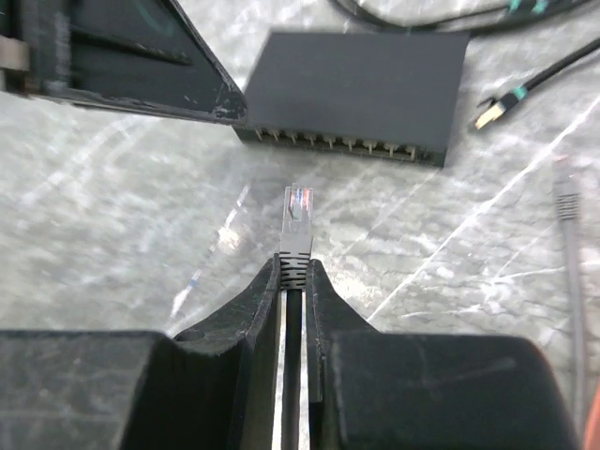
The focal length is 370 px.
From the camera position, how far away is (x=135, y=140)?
33.3 cm

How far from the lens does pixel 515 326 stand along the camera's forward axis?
0.20m

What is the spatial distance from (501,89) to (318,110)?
0.444 ft

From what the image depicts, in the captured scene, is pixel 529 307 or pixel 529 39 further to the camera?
pixel 529 39

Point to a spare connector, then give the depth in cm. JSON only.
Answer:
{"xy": [489, 112], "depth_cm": 25.0}

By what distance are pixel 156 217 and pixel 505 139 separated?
0.870 ft

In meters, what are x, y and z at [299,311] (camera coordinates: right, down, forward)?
(-0.003, 0.033, 0.136)

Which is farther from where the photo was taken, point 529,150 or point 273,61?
point 273,61

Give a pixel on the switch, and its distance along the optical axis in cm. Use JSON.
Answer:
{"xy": [361, 84], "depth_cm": 26.9}

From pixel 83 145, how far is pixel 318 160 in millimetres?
231

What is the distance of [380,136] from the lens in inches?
9.75

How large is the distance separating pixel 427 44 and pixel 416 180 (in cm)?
10.4

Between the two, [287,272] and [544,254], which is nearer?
[287,272]

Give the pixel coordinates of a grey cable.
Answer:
(567,201)

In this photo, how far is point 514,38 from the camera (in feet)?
0.93

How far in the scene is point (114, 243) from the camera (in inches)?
11.45

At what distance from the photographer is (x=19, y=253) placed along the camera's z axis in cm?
31.0

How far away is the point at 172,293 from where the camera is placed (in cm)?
26.2

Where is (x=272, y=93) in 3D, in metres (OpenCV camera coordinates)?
(-0.027, -0.100, 0.284)

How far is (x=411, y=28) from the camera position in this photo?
1.008ft
